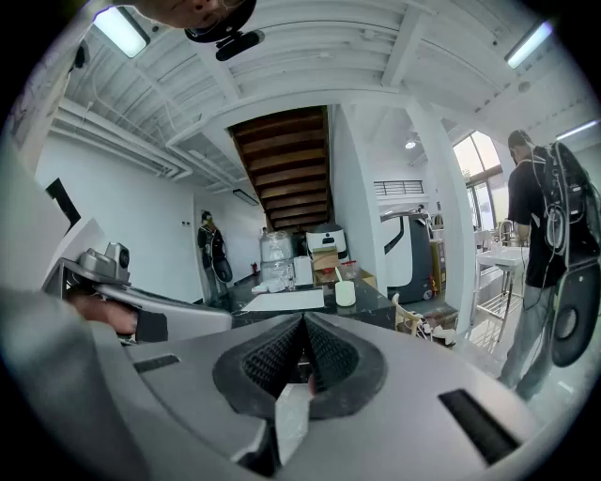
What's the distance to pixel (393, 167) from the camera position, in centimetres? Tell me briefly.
The distance from the camera to pixel (393, 167) is 601.5 cm.
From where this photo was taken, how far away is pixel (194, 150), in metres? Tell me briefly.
Seen from the camera, pixel (194, 150) lies at a depth of 1.544 m.
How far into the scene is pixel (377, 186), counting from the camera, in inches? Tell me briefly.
Seen from the camera, pixel (377, 186) lies at a depth of 248.7 in.
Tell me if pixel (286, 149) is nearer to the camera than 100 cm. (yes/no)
no
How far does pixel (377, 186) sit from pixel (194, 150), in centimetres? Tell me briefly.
Pixel (194, 150) and pixel (377, 186) sit about 722.3 cm from each other.
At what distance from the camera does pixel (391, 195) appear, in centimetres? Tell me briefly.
Along the camera's viewing axis, pixel (391, 195) is 627.0 cm out.
